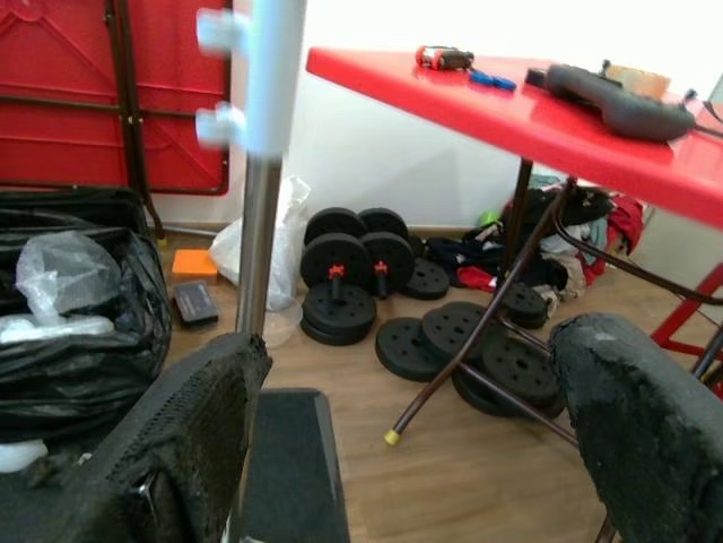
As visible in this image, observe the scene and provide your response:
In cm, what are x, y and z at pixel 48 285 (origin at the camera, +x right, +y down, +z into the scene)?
(-56.0, 3.8, 82.8)

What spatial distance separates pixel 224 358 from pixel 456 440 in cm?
102.2

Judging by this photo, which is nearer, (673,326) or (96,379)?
(96,379)

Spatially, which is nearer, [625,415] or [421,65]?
[625,415]

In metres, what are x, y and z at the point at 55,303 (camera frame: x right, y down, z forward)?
(-0.551, 0.071, 0.835)

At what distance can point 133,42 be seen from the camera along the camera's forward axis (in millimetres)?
1061

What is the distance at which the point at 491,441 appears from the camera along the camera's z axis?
1023mm

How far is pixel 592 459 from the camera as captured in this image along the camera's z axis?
0.285ft

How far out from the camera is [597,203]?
58.03 inches

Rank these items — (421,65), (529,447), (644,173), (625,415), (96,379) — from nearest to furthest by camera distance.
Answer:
1. (625,415)
2. (644,173)
3. (421,65)
4. (96,379)
5. (529,447)

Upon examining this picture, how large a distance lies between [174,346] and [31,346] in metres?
0.33

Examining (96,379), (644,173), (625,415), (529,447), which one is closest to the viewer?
(625,415)

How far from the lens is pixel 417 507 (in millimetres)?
876

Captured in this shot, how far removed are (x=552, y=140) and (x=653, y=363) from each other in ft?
1.34

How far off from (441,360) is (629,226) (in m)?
0.87

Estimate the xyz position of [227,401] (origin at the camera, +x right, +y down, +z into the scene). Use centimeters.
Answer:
(-2.2, 2.3, 7.8)

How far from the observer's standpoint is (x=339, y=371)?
1111 mm

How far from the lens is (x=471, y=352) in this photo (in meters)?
1.10

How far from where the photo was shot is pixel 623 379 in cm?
7.4

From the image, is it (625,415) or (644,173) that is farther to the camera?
(644,173)

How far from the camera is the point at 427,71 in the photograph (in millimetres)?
592

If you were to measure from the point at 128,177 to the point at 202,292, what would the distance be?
35.3 cm

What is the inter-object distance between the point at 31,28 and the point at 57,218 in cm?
43.7
